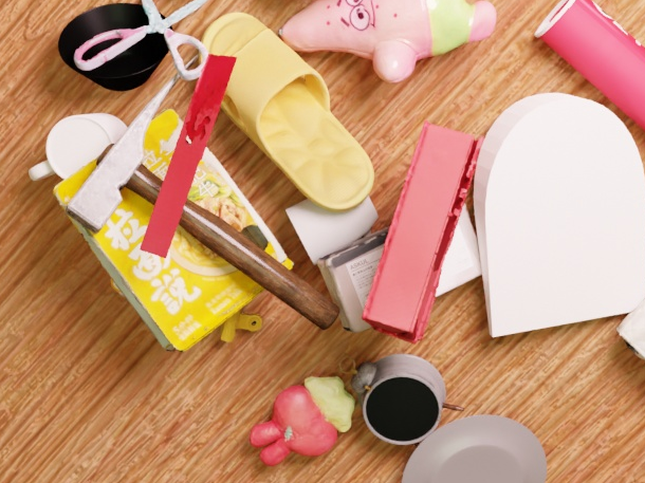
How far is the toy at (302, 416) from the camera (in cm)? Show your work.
Edge pixels: (259, 455), (353, 397)
Physical size ≈ 13.0 cm
Size in pixels = √((353 - 259)² + (455 - 397)²) = 110 px
Focal length ≈ 970 px
Distance from the camera = focal length × physical size / size in pixels = 970 × 13.0 / 110 = 114.6 cm
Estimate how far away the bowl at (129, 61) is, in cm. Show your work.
Edge pixels: (57, 48), (168, 48)
Physical size ≈ 12.2 cm
Size in pixels = 168 - 57 = 111 px
Distance from the camera = focal length × physical size / size in pixels = 970 × 12.2 / 111 = 106.6 cm
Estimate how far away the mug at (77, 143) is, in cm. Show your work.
Edge pixels: (31, 179), (108, 113)
Physical size ≈ 11.4 cm
Size in pixels = √((108 - 31)² + (179 - 113)²) = 101 px
Distance from the camera = focal length × physical size / size in pixels = 970 × 11.4 / 101 = 109.5 cm
